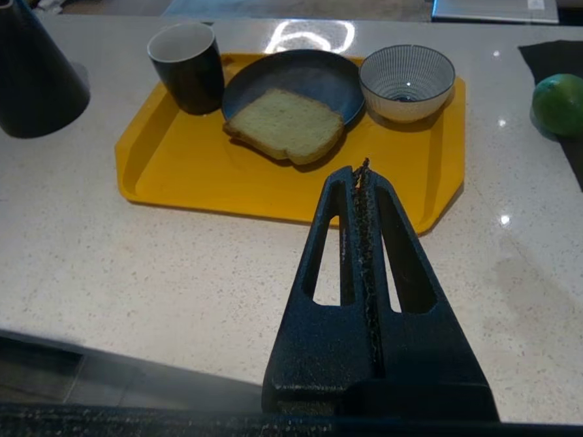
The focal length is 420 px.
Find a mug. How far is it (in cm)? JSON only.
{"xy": [175, 40], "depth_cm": 58.1}
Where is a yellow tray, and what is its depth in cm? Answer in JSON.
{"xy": [184, 168], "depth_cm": 54.9}
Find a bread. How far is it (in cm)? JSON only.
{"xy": [285, 124], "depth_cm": 53.2}
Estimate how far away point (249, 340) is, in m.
0.403
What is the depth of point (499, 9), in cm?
169.0
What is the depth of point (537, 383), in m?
0.354
